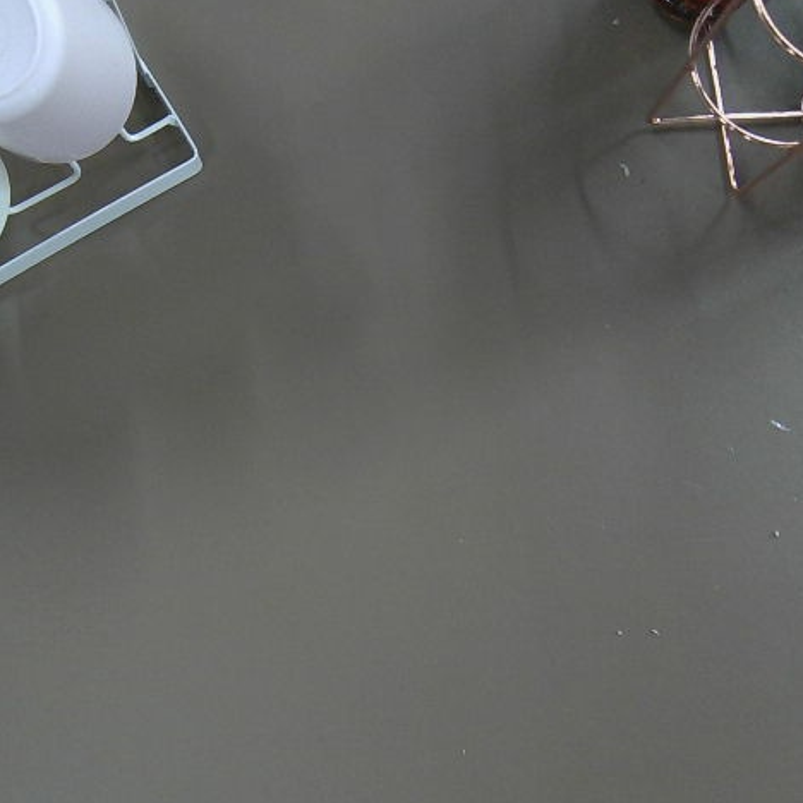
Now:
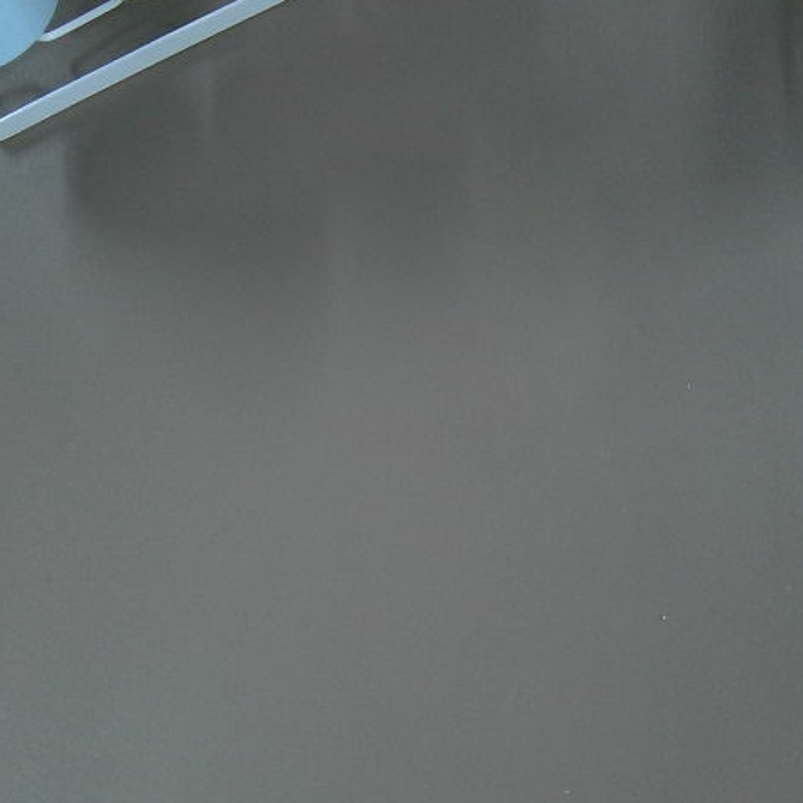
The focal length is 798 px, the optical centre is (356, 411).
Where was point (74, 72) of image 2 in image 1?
out of view
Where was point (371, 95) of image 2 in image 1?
[159, 316]
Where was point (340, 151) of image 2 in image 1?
[136, 368]
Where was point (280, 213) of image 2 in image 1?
[87, 428]
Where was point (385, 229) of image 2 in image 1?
[182, 432]
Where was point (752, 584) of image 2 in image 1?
[535, 711]
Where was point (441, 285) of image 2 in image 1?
[237, 477]
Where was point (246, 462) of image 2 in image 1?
[74, 659]
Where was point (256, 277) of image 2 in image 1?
[70, 487]
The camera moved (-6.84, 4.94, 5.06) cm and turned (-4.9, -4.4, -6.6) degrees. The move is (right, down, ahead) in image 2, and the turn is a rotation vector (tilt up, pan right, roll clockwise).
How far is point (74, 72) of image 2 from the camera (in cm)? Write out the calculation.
In image 1: out of view, so can't triangulate
Depth ≈ 36.5 cm
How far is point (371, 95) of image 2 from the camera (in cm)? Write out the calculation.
In image 1: (159, 316)
Lens distortion: small
Without the rotation = (159, 316) rotated by (4.9, 4.4, 6.6) degrees = (236, 229)
Shift in x = 236 - 371 = -135 px
Pixels from centre = 236 - 356 = -120 px
Depth = (focal length * move right - pixels from centre * move ahead) / shift = (798 * (-6.84) - (-120) * 5.06) / (-135) = (-5458.32 - (-607.2)) / (-135) = -4851.12 / (-135) = 35.9 cm
